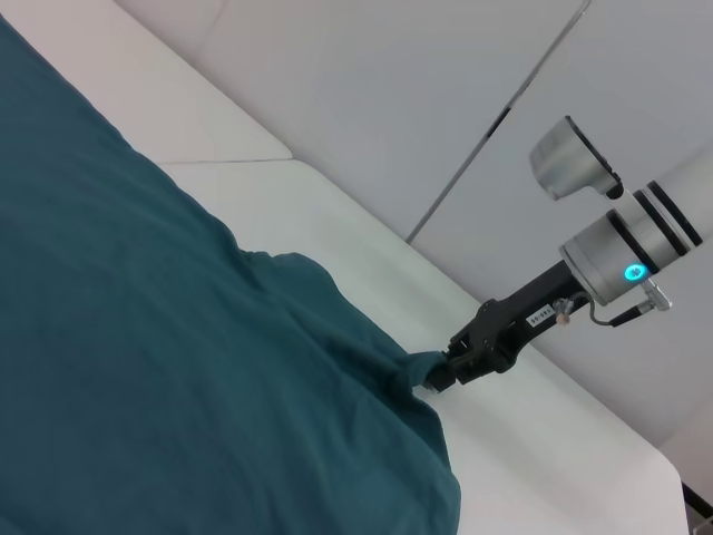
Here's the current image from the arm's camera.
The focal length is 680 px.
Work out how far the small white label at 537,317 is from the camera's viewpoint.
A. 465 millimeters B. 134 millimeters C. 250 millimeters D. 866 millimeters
A

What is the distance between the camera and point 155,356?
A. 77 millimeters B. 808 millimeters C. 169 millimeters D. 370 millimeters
D

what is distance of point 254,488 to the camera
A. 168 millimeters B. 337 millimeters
B

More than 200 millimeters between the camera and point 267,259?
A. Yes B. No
A

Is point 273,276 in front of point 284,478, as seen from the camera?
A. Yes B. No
B

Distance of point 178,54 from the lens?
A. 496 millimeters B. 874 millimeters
B

